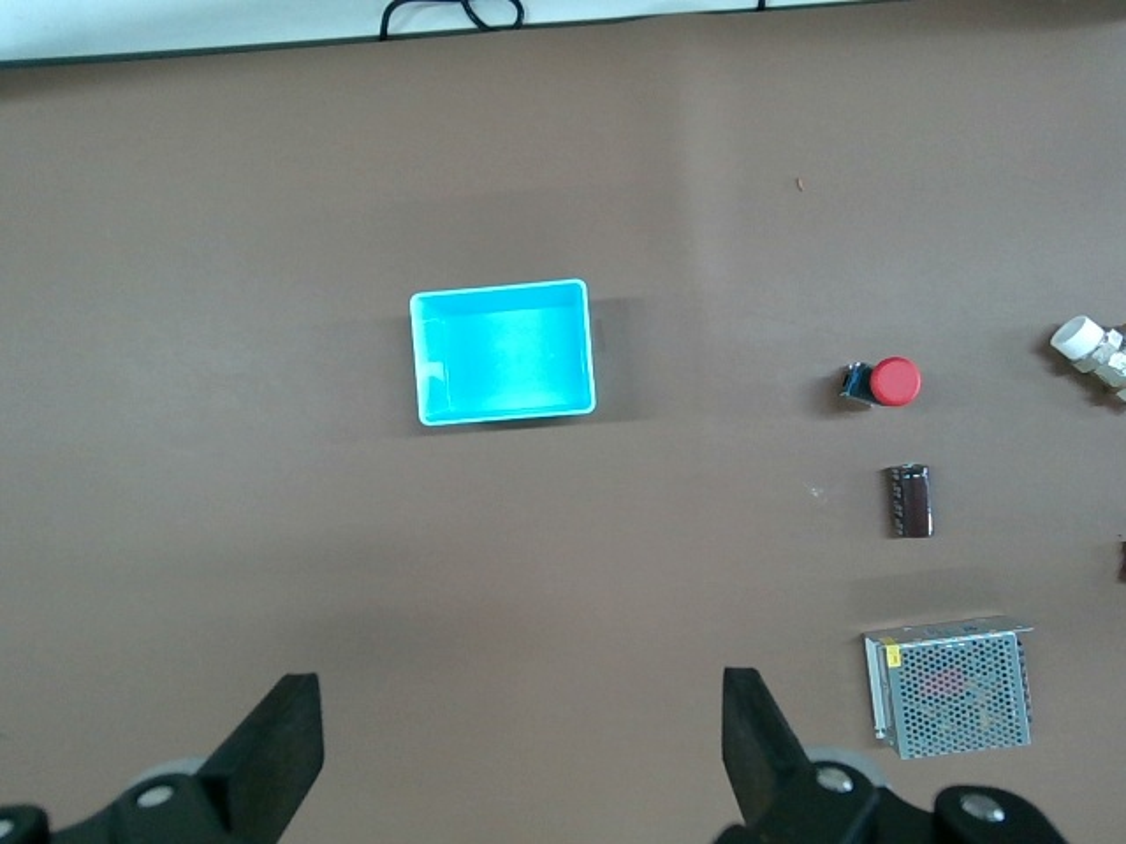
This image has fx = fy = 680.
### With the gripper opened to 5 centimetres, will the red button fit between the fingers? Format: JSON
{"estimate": true}

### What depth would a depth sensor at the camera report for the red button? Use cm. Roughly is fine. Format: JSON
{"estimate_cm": 53}

